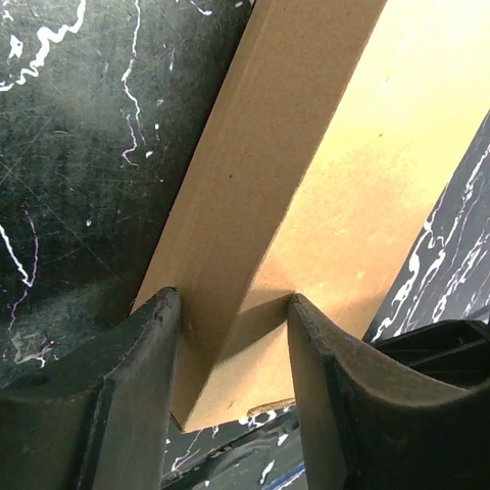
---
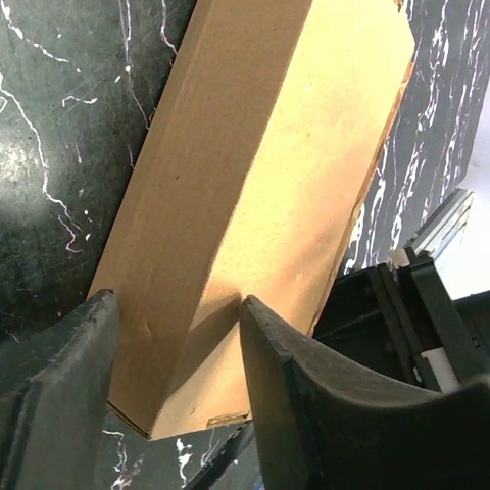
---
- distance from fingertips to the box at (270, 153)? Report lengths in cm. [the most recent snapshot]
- 5.7 centimeters in a straight line.
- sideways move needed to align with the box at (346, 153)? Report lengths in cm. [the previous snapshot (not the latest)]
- Estimate: 3.3 centimeters to the right.
